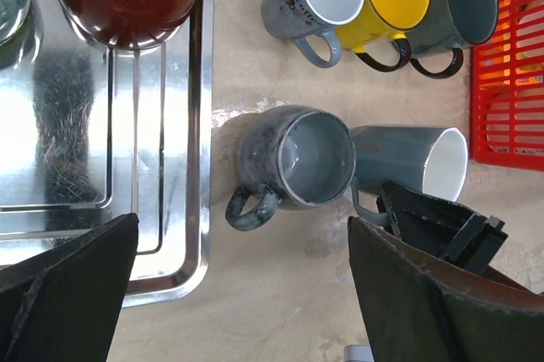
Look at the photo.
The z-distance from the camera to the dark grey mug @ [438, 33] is 15.3 inches.
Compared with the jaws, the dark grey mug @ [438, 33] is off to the right.
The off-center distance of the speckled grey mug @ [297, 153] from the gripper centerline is 1.8 inches to the right.
